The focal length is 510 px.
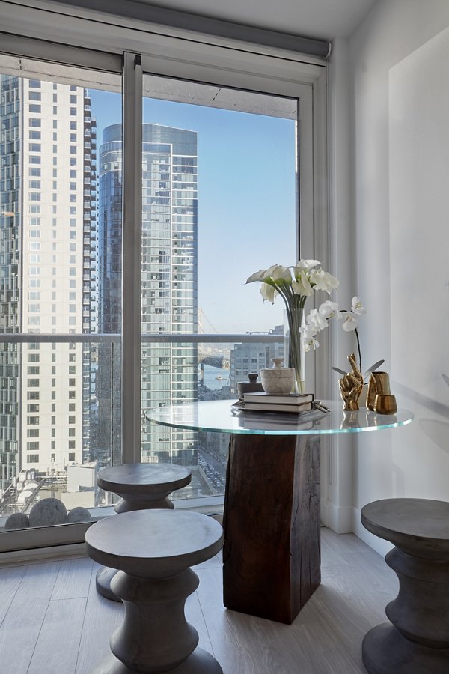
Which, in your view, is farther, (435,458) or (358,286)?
(358,286)

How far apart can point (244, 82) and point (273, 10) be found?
1.13 ft

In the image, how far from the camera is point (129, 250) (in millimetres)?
2457

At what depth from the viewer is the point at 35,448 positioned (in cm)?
236

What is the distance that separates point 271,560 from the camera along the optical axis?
1.74 m

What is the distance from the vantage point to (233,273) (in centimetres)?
266

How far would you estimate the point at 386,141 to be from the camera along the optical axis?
2.28 meters

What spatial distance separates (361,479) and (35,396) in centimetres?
161

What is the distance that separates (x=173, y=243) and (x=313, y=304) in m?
0.80

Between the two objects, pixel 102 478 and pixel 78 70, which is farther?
pixel 78 70

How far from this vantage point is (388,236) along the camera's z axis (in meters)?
2.27

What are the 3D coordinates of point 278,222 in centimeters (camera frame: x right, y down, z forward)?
(29, -62, 275)

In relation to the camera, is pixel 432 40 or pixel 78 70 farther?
pixel 78 70

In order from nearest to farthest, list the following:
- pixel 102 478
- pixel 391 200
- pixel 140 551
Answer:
pixel 140 551
pixel 102 478
pixel 391 200

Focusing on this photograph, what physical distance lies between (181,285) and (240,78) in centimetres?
113

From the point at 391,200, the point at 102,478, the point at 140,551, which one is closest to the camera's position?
the point at 140,551

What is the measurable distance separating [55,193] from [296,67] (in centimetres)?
142

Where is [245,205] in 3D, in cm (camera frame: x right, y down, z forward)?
(11, -69, 269)

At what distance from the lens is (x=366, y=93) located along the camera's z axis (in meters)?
2.46

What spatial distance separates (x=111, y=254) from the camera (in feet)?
8.14

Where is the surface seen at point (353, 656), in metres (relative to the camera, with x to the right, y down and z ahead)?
(0.39, 0.97, 1.54)

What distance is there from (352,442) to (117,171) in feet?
5.86

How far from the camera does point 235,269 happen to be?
266cm
